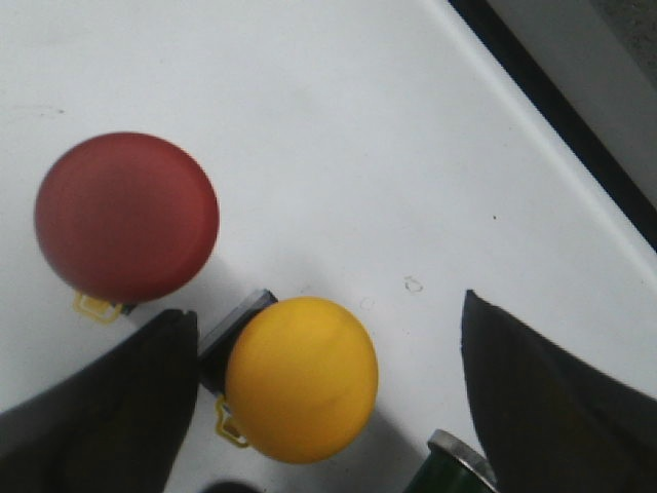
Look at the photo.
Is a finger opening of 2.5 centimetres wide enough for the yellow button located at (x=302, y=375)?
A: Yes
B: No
B: No
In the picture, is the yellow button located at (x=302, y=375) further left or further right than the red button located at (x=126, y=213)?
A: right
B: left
A: right
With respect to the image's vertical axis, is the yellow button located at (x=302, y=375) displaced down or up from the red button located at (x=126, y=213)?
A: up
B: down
B: down
